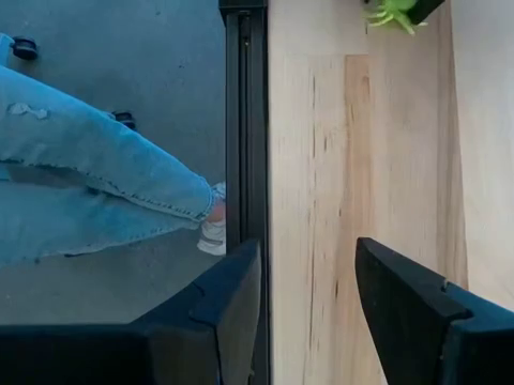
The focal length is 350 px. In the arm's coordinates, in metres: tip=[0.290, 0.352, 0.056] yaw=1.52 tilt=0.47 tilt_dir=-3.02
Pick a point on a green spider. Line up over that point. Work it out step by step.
Green spider: pixel (379, 17)
Where the gripper would land: (314, 244)
Error right in the image ≈ 0.034 m
Error up in the image ≈ 0.117 m
Image right, in the arm's axes = (cos(yaw), sin(yaw)) = (cos(1.52), sin(1.52)) = (0.051, 0.999)
Image up, in the arm's axes = (-sin(yaw), cos(yaw)) = (-0.999, 0.051)
Move = error right * image right + error up * image up = 0.034 * (0.051, 0.999) + 0.117 * (-0.999, 0.051) = (-0.115, 0.040) m
Goal = tip + move = (0.290, 0.352) + (-0.115, 0.040) = (0.175, 0.392) m
Distance to move = sqrt((-0.115)^2 + 0.040^2) = 0.122 m
Already lined up (within 0.02 m)? 0.122 >= 0.02, so no
